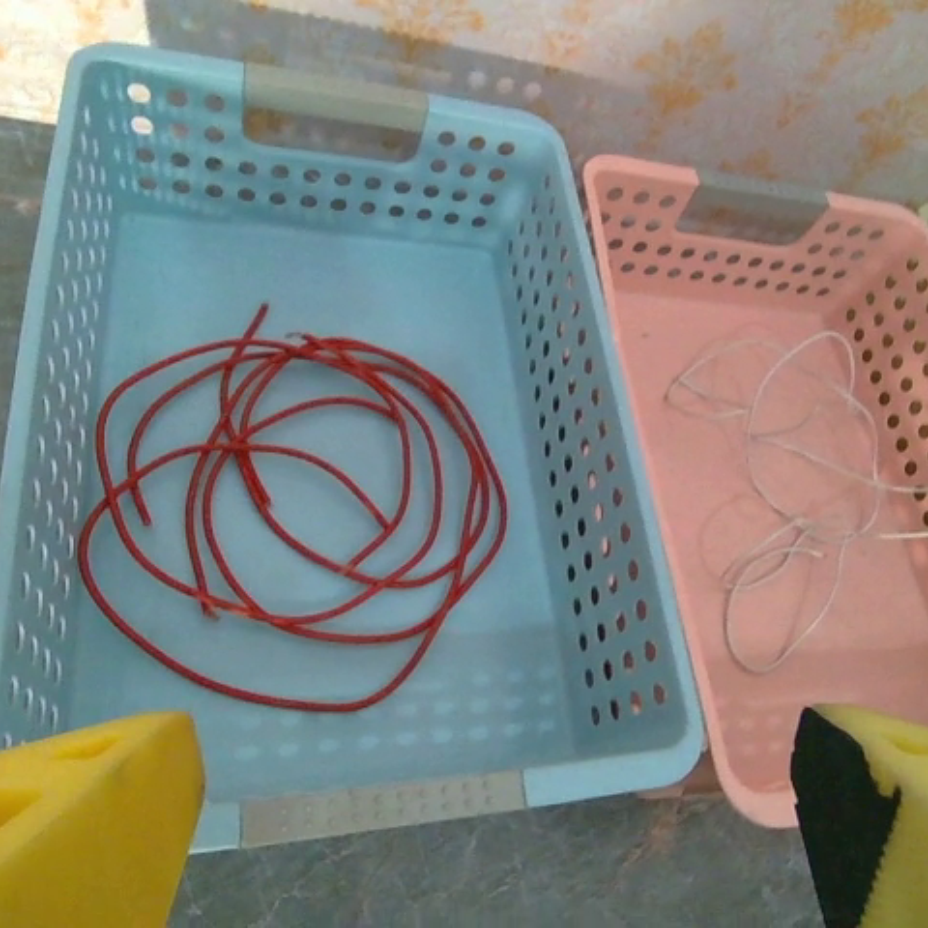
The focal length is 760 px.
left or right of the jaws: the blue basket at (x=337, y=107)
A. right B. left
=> B
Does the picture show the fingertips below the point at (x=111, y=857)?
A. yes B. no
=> B
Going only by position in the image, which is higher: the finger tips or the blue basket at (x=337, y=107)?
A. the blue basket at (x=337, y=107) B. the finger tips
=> A
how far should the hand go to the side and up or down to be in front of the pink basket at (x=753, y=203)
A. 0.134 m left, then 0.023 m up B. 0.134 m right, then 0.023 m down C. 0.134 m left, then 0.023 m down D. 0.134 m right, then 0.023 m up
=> D
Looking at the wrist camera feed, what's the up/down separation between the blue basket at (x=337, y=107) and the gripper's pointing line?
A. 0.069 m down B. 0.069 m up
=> B
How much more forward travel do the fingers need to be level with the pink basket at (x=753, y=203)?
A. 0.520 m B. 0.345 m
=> B
